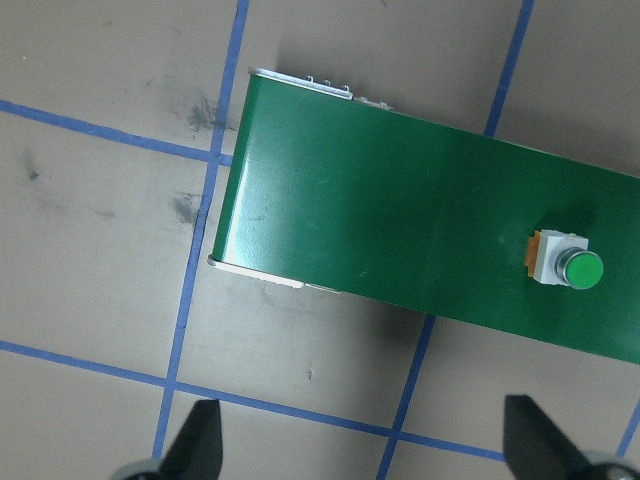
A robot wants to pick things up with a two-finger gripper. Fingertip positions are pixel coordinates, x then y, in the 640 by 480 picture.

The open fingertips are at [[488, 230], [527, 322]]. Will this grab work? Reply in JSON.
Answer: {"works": false, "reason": "misses"}

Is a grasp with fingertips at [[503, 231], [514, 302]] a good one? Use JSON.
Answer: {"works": false, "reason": "misses"}

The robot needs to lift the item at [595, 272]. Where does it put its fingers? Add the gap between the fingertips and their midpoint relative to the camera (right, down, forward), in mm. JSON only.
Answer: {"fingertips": [[507, 262], [605, 252]], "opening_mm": 78, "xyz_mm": [181, 16, 363]}

